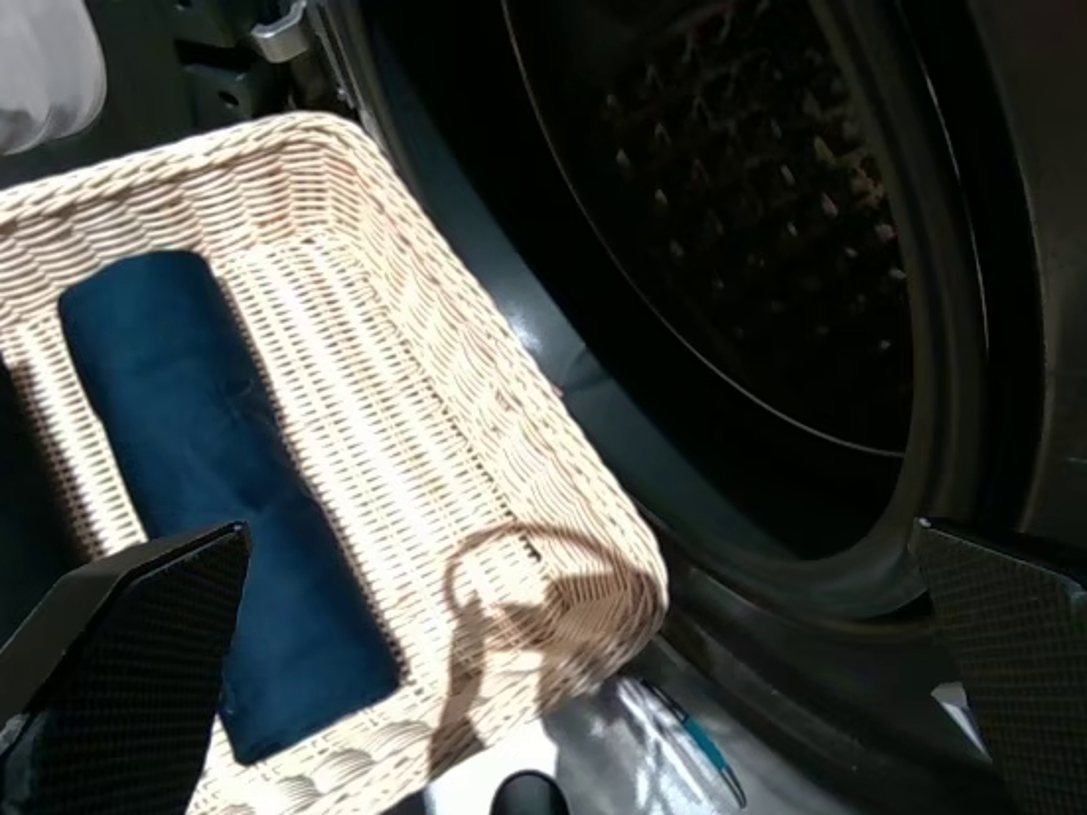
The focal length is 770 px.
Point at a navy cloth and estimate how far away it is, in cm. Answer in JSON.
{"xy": [214, 486], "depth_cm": 35.2}
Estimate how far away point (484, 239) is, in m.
0.41
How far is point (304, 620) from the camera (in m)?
0.34
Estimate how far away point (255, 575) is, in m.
0.34
